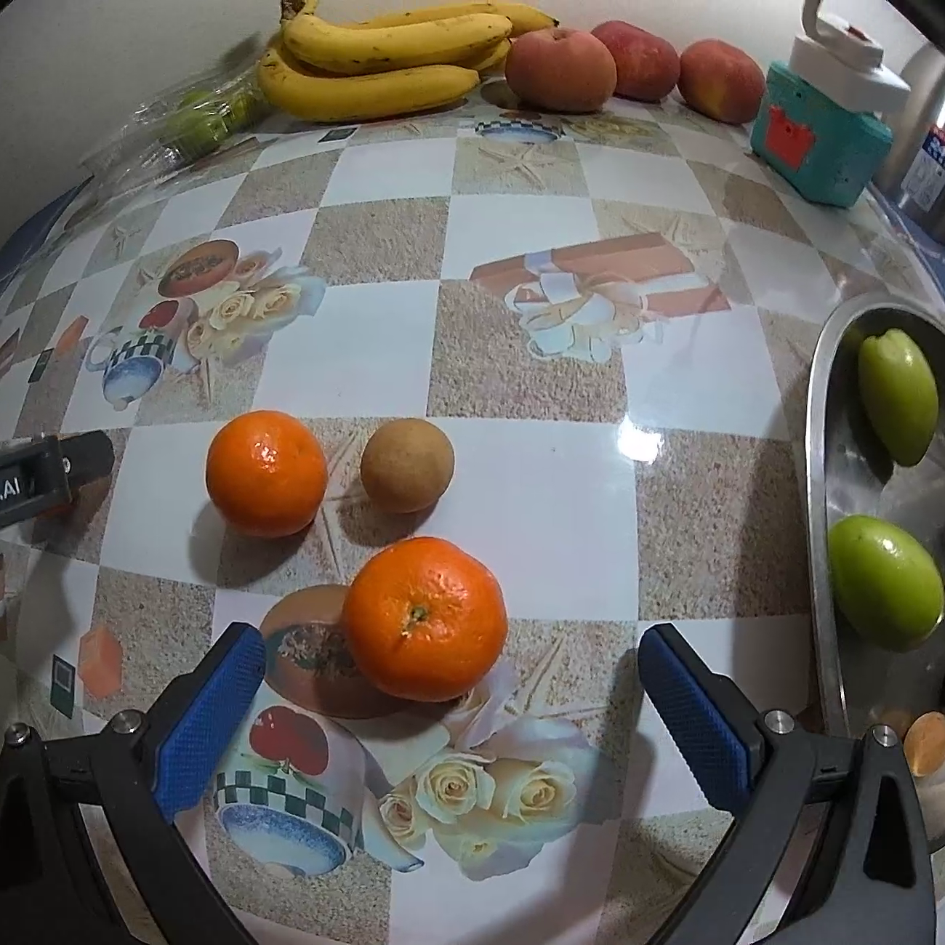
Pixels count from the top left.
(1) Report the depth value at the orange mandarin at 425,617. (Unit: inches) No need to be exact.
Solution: Roughly 4 inches from the viewpoint.
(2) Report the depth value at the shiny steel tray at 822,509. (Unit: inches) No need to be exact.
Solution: Roughly 3 inches from the viewpoint.
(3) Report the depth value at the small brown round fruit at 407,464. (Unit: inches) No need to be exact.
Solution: Roughly 5 inches from the viewpoint.
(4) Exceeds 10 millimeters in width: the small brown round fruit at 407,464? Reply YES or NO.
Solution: YES
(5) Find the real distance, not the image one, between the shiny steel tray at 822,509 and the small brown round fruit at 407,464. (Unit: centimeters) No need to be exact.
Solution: Close to 12 centimeters.
